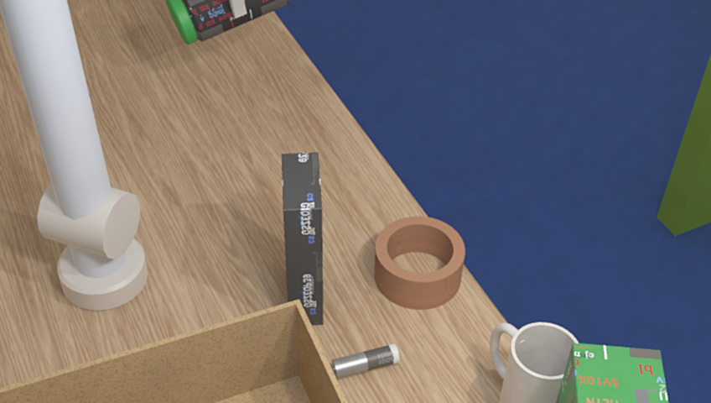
In this photo, does the point at (162, 126) lie less than 900 mm from the point the shot was taken from? Answer yes or no. no
In this photo, does the battery @ (365, 361) lie less than 550 mm from the point the shot was taken from? Answer yes or no. no
In this photo, does the point at (385, 120) lie less than 6000 mm from the point the shot was taken from? Answer yes or no. yes
In this photo, does the point at (104, 362) lie less than 1200 mm from the point the shot was taken from? Answer yes or no. yes
In this photo, does the mug @ (537, 356) lie less than 700 mm from the point the shot was taken from? Answer yes or no. no
In this photo, does the point at (79, 44) lie less than 630 mm from the point the shot was taken from? Answer yes or no. no
Please determine how far apart the battery @ (365, 361) and the point at (104, 362) are. (Unit: millimetres) They're about 274 mm apart.
